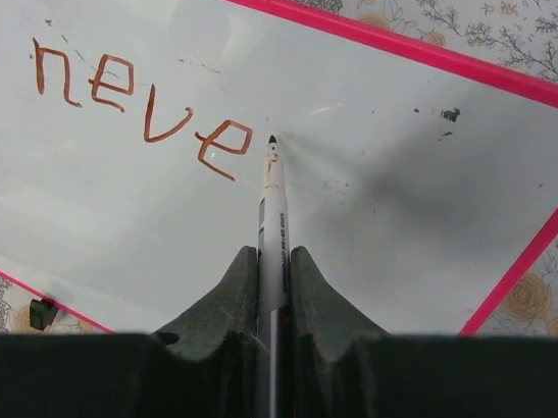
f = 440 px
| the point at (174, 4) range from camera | 172 millimeters |
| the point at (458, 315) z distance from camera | 210 millimeters |
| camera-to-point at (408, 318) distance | 222 millimeters |
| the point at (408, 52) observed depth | 148 millimeters |
